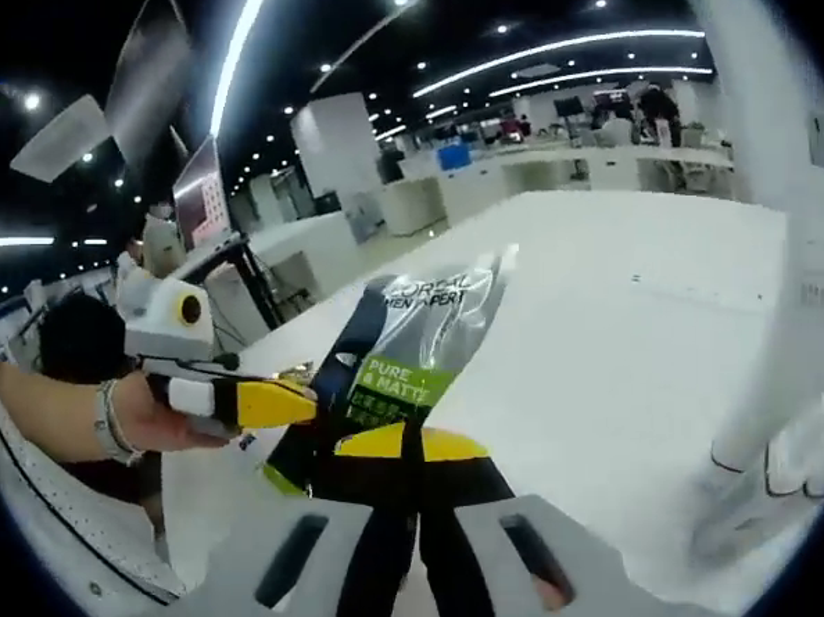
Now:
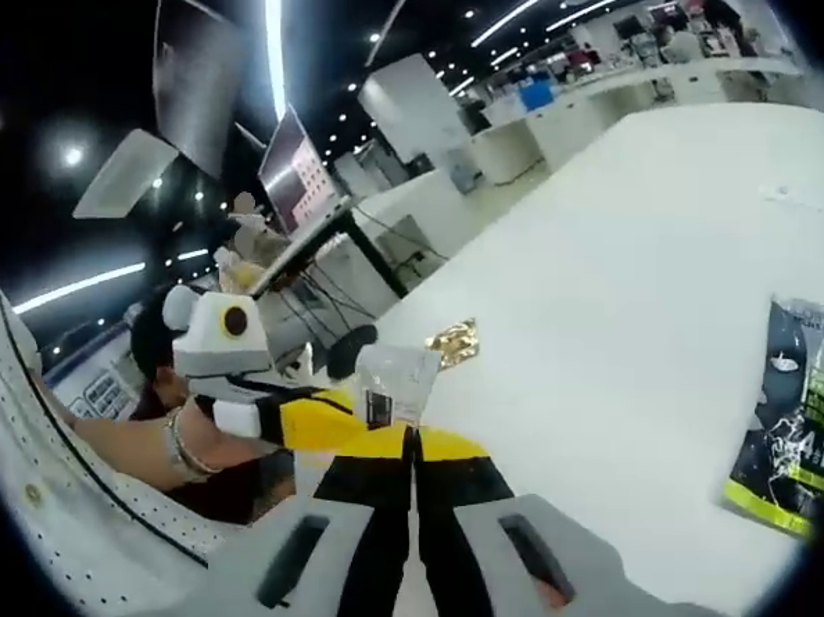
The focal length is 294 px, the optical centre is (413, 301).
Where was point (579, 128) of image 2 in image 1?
[486, 193]
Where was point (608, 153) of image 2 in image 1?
[484, 227]
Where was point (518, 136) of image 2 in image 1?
[426, 192]
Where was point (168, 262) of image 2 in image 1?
[74, 244]
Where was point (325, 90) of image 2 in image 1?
[264, 108]
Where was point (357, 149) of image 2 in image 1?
[275, 172]
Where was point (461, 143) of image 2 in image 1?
[371, 189]
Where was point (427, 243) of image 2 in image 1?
[313, 281]
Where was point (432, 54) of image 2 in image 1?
[372, 96]
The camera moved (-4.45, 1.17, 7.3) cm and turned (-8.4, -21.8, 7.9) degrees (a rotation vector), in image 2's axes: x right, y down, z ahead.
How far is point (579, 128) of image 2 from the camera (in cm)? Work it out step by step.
Match in image 1: (486, 193)
Lens distortion: too large to triangulate
Depth by eye ≈ 192.4 cm
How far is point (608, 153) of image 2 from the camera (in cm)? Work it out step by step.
Match in image 1: (484, 227)
Lens distortion: too large to triangulate
Depth by eye ≈ 46.7 cm
